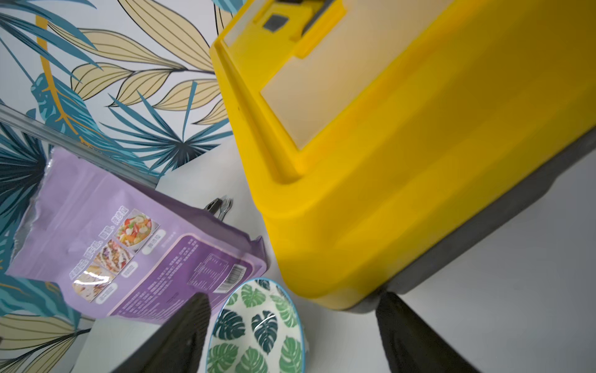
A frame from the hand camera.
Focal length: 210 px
I'm the arm. In my wrist camera, how far is the bowl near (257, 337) above or below where I'm pointing?
A: 16 cm up B: 16 cm down

B

How far should I advance the hand so its fingertips are level with the lilac pouch?
A: 19 cm B: 11 cm

B

Is the gripper to the left of the lilac pouch in the image?
A: Yes B: No

B

Align with the bowl: left or right?
A: right B: left

B

The bowl — how far ahead of the fingertips along the approach axis?
A: 4 cm B: 1 cm C: 8 cm D: 3 cm

C

